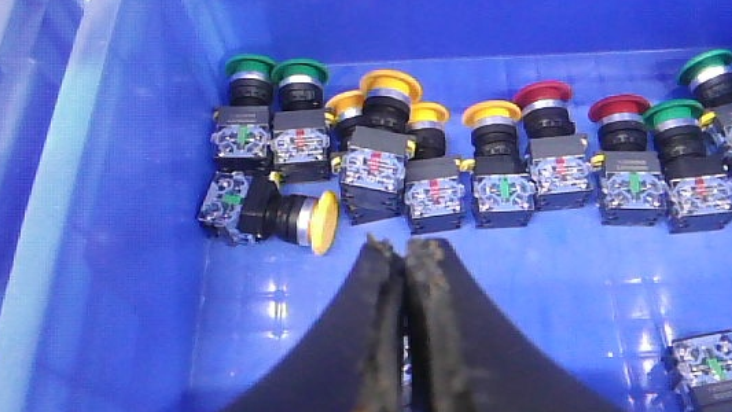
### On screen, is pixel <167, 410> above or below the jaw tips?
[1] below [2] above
1

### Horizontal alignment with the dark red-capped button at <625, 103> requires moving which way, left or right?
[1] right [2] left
1

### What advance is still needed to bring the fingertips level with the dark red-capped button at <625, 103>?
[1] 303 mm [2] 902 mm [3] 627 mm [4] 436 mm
1

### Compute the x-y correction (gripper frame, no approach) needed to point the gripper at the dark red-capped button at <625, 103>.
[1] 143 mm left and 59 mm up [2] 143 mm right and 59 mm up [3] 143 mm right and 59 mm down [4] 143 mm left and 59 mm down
3

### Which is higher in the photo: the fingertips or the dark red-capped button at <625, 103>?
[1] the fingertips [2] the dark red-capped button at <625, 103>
2

